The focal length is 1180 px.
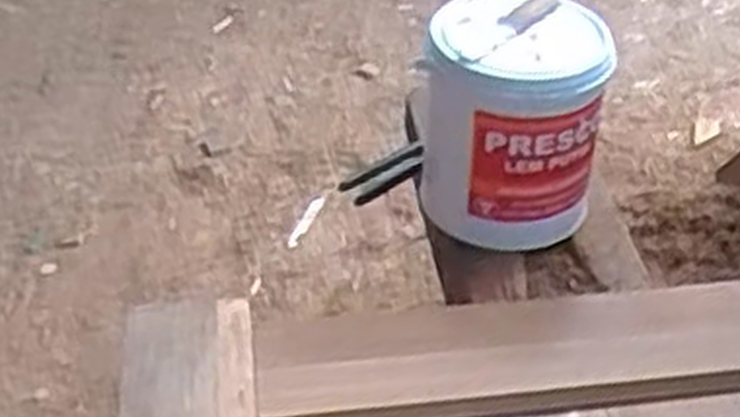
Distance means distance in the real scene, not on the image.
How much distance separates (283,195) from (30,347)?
650 millimetres

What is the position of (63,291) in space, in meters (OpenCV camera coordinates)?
(-0.571, 0.152, 2.336)

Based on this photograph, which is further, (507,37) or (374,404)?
(507,37)

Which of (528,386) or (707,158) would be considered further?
(707,158)

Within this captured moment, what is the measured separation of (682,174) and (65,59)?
1.474 metres

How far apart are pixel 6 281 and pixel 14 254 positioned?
2.99 inches

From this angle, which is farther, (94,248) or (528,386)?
(94,248)

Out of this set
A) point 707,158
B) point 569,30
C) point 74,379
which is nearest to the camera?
point 569,30

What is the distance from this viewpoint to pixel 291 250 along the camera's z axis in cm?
240.6

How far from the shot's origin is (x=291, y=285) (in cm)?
232.0

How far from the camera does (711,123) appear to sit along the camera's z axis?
2.760 meters

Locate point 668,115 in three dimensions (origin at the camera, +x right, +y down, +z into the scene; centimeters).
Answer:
(72.4, -22.2, 280.3)

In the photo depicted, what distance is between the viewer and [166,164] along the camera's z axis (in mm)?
2662

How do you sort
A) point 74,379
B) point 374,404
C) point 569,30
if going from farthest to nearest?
point 74,379, point 569,30, point 374,404

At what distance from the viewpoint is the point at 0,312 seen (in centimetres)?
220.5

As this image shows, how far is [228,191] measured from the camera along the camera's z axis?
257.0cm

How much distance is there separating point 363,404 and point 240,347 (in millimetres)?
117

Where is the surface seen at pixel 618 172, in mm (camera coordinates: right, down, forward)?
(544, -77, 2554)

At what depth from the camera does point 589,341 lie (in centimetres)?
104.4

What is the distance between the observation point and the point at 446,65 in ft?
3.778

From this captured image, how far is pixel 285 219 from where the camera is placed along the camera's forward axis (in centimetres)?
248.9

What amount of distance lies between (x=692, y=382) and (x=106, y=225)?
1.683 m
